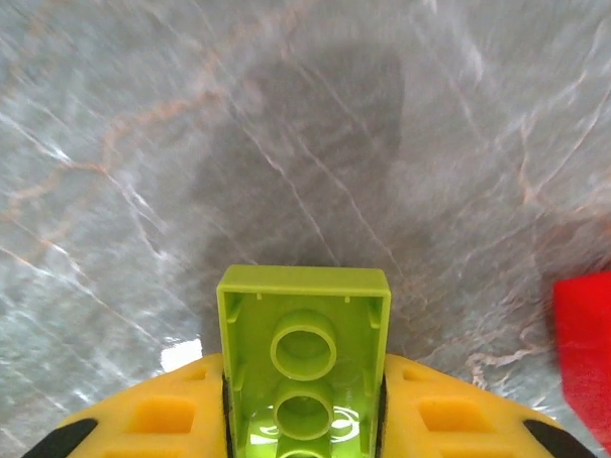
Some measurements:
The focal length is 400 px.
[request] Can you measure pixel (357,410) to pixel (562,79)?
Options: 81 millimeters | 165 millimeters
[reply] 81 millimeters
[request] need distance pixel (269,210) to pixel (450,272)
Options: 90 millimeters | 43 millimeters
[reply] 43 millimeters
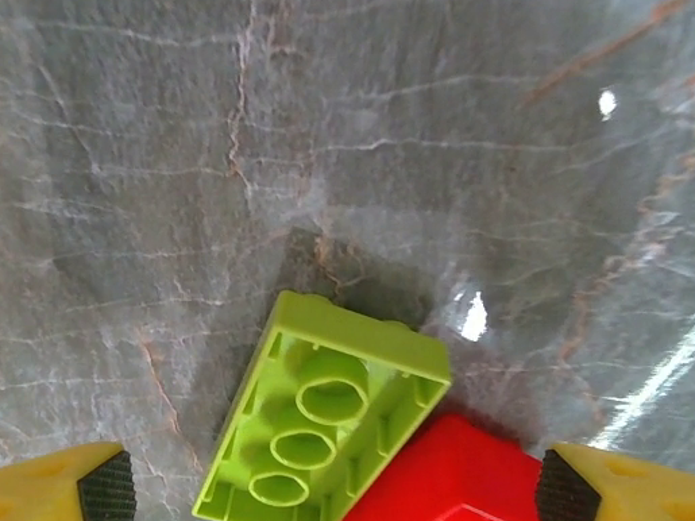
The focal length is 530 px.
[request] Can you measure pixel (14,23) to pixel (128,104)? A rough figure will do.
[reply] 17 millimeters
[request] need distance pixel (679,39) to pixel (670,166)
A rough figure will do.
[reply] 19 millimeters
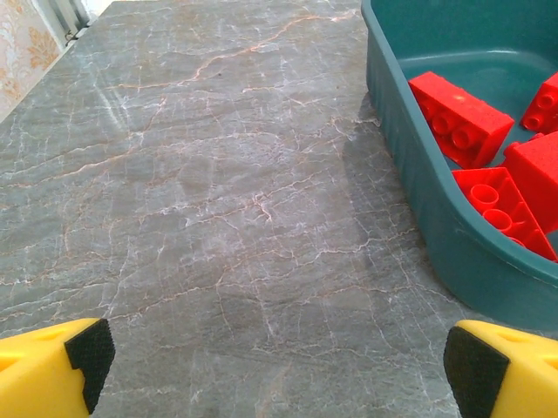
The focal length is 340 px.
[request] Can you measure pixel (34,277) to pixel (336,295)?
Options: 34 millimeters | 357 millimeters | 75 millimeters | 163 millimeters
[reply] 163 millimeters
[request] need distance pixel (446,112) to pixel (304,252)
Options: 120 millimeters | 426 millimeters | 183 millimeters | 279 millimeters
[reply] 120 millimeters
